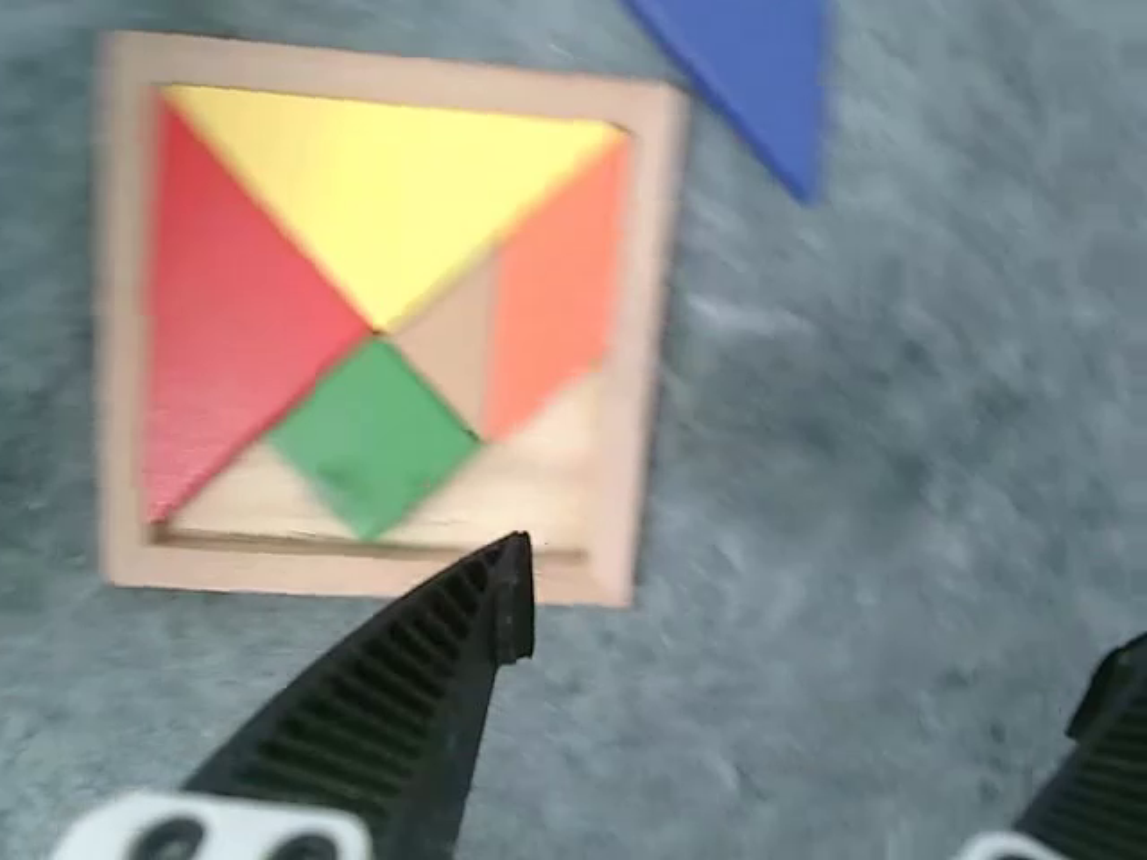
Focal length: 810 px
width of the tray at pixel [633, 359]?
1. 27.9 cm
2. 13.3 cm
2
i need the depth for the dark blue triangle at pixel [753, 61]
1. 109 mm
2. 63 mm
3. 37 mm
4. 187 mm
4
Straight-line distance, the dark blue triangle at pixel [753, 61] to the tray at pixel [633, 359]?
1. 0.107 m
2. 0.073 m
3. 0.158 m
2
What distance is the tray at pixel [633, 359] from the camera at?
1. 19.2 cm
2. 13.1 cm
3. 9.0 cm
1
